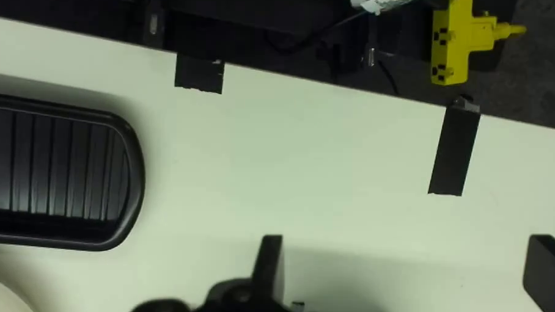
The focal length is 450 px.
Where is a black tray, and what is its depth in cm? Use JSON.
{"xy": [35, 169], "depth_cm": 46.8}
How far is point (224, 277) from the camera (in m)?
0.553
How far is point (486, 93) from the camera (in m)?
1.412
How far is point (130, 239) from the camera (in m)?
0.514
